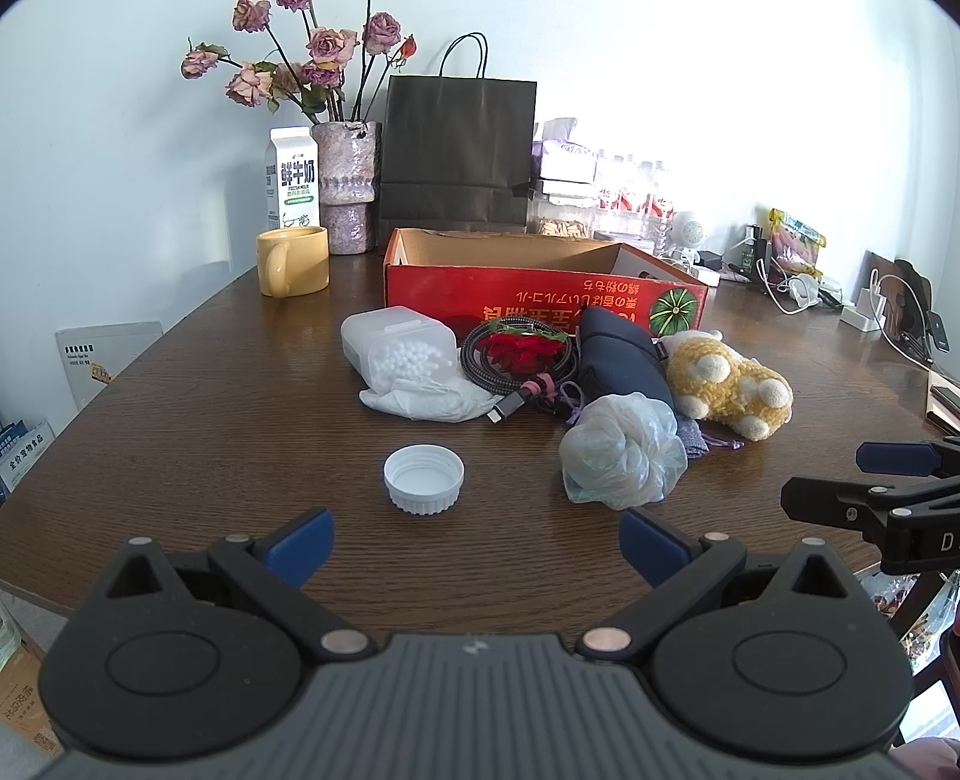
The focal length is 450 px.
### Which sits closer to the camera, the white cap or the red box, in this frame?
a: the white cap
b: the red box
a

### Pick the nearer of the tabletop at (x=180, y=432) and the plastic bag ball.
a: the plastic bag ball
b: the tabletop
a

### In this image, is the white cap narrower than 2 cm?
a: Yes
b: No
b

